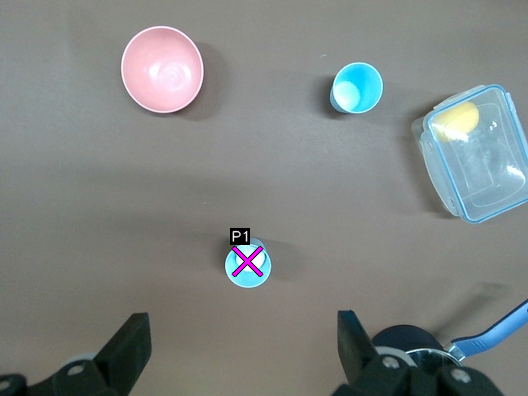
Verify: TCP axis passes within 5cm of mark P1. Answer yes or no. No
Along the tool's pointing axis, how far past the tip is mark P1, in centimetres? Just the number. 41
